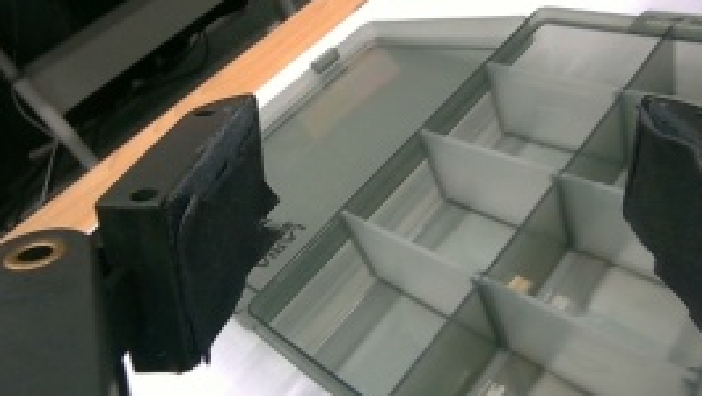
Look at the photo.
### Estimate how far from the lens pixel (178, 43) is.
209.1 centimeters

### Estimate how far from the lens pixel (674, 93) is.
23.5 centimeters

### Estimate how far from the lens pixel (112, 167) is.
42.7 centimeters

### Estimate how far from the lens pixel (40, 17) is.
161.9 centimeters

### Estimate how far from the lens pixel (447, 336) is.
17.0 centimeters

